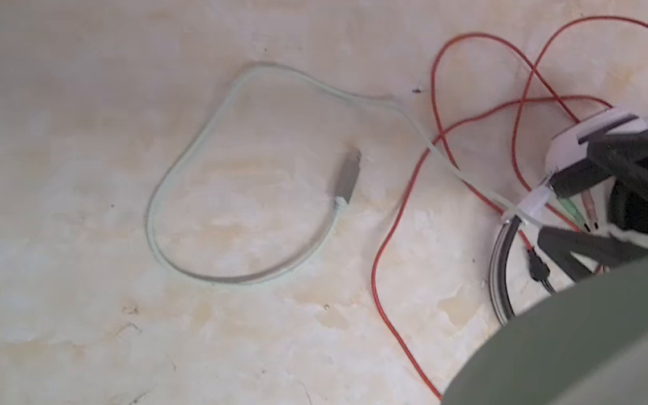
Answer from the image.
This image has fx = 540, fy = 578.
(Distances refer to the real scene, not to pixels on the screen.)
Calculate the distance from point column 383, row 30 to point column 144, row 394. It's about 352 millimetres.
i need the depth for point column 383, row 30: About 514 millimetres.
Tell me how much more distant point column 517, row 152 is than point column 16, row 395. Roughly 108 millimetres.
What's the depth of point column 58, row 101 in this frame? I'd say 450 millimetres.
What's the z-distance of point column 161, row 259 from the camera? The camera is 433 millimetres from point column 161, row 259.
